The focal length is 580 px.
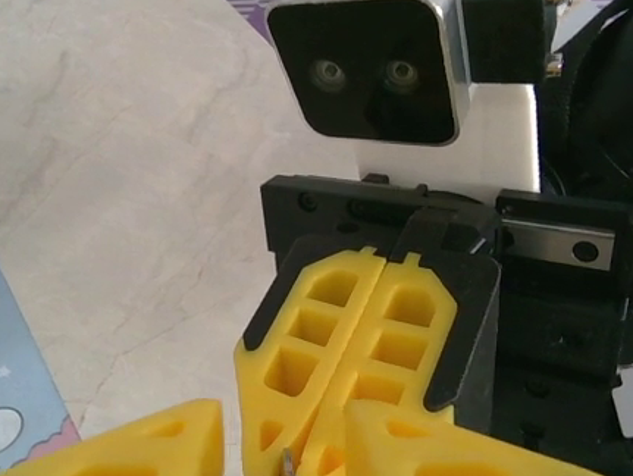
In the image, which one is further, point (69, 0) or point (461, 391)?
point (69, 0)

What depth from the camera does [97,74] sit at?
0.48 meters

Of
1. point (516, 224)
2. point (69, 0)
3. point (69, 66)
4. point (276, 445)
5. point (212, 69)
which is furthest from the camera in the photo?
point (212, 69)

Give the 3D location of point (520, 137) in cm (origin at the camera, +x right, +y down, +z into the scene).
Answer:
(5.1, -2.5, 14.7)

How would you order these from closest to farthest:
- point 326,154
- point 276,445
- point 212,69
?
1. point 276,445
2. point 212,69
3. point 326,154

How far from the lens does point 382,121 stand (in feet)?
0.48

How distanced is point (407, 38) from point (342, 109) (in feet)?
0.10

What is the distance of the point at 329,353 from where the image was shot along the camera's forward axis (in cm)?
12.6

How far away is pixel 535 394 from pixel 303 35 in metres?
0.11

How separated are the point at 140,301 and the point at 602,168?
30.8 cm

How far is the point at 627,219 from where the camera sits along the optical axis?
5.66 inches

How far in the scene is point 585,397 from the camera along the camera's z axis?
0.15m

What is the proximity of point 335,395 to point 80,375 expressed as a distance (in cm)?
28.3

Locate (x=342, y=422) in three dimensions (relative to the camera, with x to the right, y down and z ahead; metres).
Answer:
(0.005, 0.036, 0.115)

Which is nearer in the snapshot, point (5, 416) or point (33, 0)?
point (5, 416)

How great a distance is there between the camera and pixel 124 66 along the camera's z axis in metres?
0.50

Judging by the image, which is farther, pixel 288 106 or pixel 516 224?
pixel 288 106

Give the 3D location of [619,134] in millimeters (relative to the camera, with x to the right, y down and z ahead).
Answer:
(97, -34, 190)

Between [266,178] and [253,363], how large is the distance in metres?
0.42

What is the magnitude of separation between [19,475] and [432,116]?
111 mm

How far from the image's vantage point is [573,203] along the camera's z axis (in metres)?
0.15

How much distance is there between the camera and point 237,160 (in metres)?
0.53

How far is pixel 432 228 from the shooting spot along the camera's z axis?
0.468 ft
